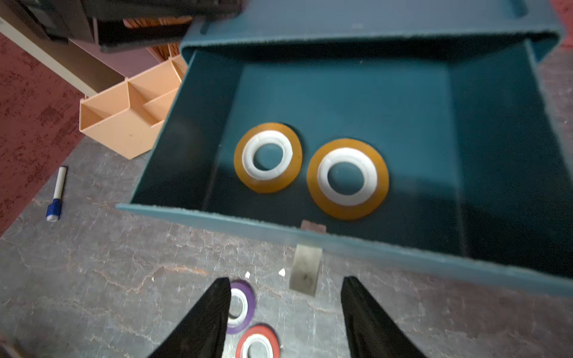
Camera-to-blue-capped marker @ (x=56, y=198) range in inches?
14.7
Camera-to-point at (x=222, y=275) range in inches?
11.1
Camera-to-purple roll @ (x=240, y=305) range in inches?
10.4
